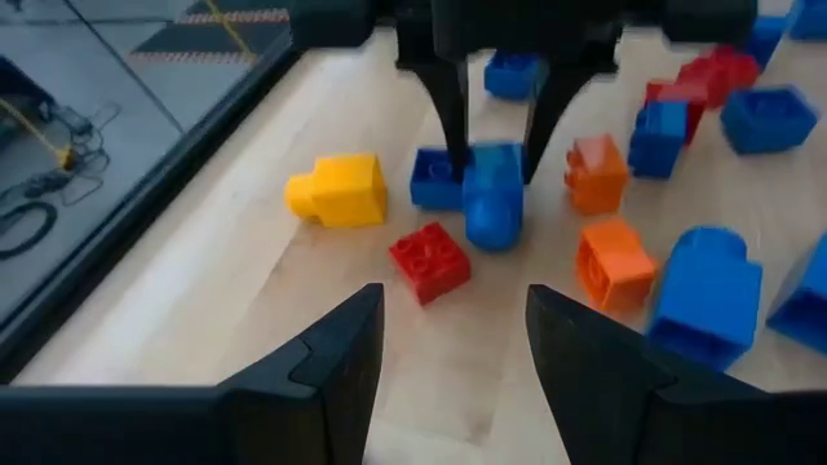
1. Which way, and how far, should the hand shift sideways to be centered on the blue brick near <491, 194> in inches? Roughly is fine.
right by 1 in
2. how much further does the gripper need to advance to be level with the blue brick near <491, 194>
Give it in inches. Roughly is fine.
4 in
